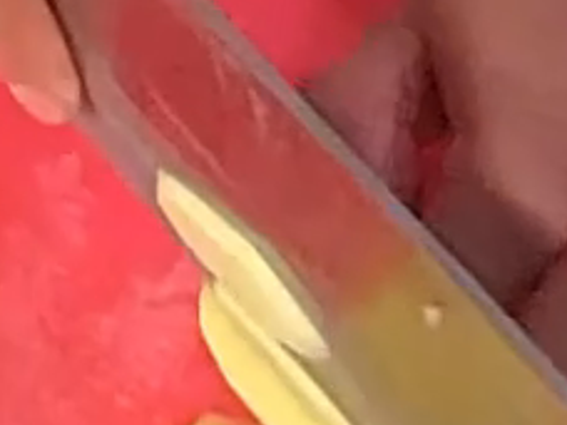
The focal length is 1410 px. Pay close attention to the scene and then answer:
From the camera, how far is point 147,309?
0.311 metres

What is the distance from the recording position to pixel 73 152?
1.072 ft

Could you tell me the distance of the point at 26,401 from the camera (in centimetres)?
30.0

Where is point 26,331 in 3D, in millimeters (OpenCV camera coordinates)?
(-57, 26, 308)

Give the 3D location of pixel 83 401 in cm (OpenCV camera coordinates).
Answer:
(-4.3, 4.1, 30.1)

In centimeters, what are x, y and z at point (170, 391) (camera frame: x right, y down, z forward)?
(-2.4, 3.8, 30.2)

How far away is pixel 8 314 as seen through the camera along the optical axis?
309 mm

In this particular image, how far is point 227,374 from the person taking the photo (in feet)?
0.951

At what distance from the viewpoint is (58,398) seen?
301mm

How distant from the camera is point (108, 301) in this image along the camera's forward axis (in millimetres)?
312

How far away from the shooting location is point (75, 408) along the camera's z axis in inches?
11.83

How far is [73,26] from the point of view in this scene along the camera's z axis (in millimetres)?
252
